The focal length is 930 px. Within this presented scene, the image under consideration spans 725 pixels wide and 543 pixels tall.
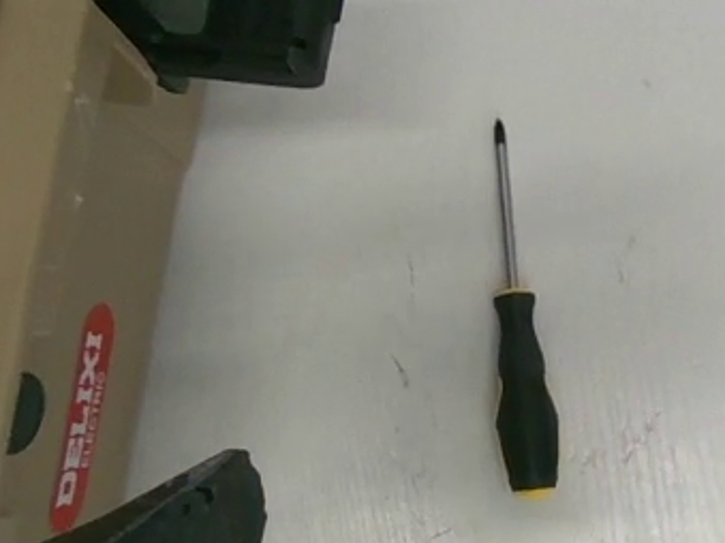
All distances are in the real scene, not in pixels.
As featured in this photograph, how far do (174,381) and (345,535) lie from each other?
0.095 m

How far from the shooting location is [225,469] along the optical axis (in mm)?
137

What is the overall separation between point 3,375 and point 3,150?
0.052 m

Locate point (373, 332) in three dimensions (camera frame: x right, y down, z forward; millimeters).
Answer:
(6, 26, 391)

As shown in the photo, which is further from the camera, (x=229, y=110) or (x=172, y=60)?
(x=229, y=110)

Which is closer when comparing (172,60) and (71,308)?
(172,60)

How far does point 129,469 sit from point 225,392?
49 millimetres

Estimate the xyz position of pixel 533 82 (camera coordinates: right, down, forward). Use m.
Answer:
(0.074, -0.081, 0.397)

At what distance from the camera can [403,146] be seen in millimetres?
400

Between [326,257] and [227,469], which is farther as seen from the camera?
[326,257]

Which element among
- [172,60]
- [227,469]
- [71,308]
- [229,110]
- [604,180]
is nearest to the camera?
[227,469]

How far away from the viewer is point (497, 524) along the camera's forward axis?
37.2 cm

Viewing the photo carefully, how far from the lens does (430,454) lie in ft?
1.247

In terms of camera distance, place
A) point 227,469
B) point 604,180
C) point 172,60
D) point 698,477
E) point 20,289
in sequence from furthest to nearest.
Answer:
point 604,180 → point 698,477 → point 172,60 → point 20,289 → point 227,469

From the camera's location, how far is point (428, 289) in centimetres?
39.0

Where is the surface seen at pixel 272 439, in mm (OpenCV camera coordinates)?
(-36, 70, 390)

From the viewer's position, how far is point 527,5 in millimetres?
402

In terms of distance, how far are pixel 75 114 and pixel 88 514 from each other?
169 mm

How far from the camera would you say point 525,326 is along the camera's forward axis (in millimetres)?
369

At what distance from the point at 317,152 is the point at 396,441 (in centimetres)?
12.6

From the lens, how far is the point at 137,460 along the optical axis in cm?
39.5

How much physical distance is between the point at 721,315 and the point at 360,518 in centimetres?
17.4

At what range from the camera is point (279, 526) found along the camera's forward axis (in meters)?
0.385
